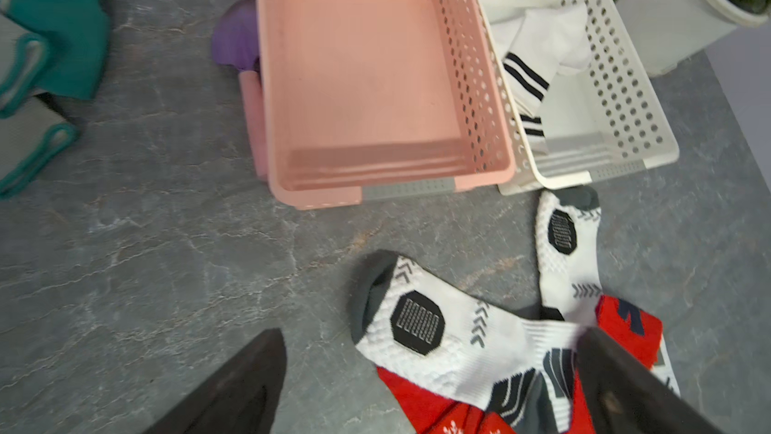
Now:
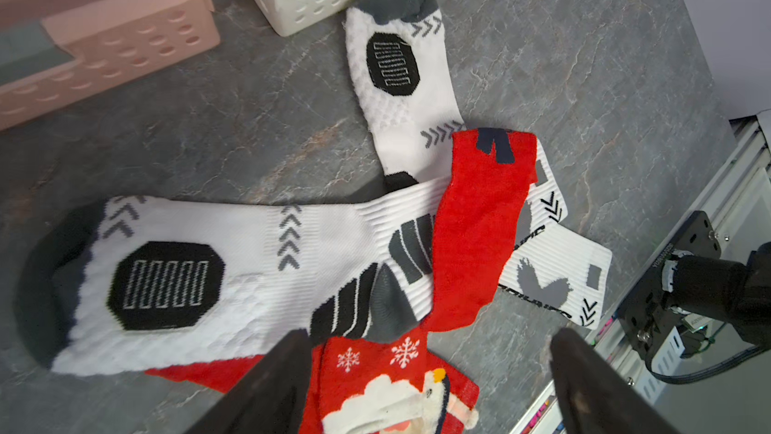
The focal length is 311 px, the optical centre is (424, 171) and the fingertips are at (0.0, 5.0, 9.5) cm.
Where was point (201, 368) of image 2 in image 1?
[413, 390]
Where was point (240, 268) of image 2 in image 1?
[451, 330]
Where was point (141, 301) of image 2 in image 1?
[405, 325]
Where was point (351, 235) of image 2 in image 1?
[519, 340]
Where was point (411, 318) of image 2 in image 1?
[553, 427]
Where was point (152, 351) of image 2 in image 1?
[402, 361]
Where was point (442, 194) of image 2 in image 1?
[581, 338]
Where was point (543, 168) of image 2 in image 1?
[662, 352]
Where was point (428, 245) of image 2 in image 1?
[568, 375]
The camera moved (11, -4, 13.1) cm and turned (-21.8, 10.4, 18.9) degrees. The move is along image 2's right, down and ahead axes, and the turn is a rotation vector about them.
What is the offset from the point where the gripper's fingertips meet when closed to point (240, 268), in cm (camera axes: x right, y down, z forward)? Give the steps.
Same point in image 1: (451, 330)
Lens distortion: small
Corrected for the turn = (451, 330) rotated by (21.8, -10.4, -18.9) degrees = (421, 194)
Shift in x = 421 - 240 = 181 px
Pixels from centre = 421 - 424 = -3 px
Depth = (focal length · move right - pixels from centre · move ahead) / shift = (311 · 11 - (-3) · 13.1) / 181 = (3421 - (-39.3)) / 181 = 3460.3 / 181 = 19.1 cm
Right of the camera ≈ -11.4 cm
Down from the camera ≈ 5.6 cm
From the fingertips = (right, down, depth) - fingertips = (-11.4, 5.6, 19.1) - (0.0, 5.0, 9.5) = (-11.4, 0.6, 9.6) cm
Between the fingers? no
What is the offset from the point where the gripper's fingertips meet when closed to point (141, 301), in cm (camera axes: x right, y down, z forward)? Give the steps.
Same point in image 1: (405, 325)
Lens distortion: small
Corrected for the turn = (405, 325) rotated by (21.8, -10.4, -18.9) degrees = (381, 205)
Shift in x = 381 - 141 = 240 px
Pixels from centre = 381 - 424 = -43 px
Depth = (focal length · move right - pixels from centre · move ahead) / shift = (311 · 11 - (-43) · 13.1) / 240 = (3421 - (-563.3)) / 240 = 3984.3 / 240 = 16.6 cm
Right of the camera ≈ -15.2 cm
Down from the camera ≈ 6.5 cm
From the fingertips = (right, down, depth) - fingertips = (-15.2, 6.5, 16.6) - (0.0, 5.0, 9.5) = (-15.2, 1.5, 7.1) cm
Between the fingers? no
